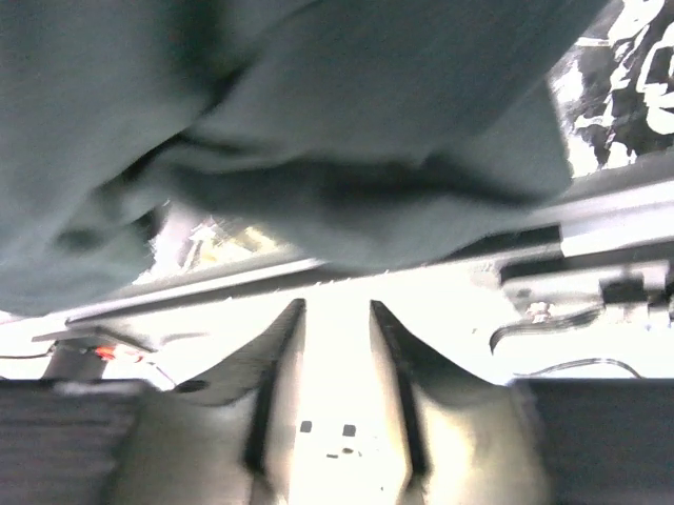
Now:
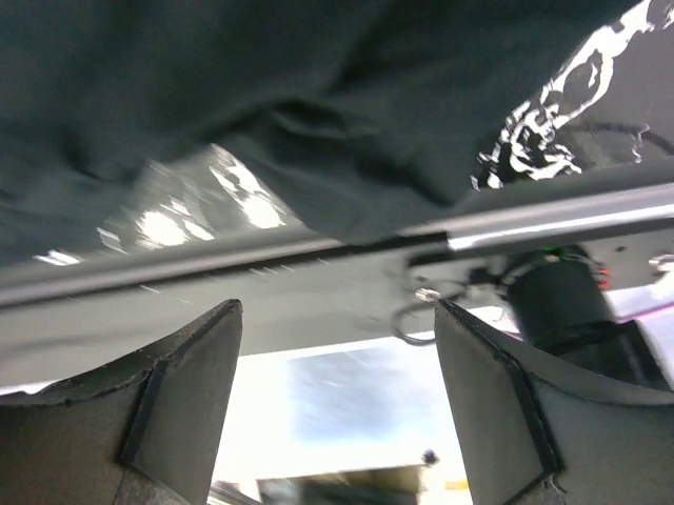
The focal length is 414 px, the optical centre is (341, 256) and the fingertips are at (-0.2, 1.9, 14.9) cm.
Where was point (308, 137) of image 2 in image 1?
[234, 172]
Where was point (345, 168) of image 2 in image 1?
[305, 196]
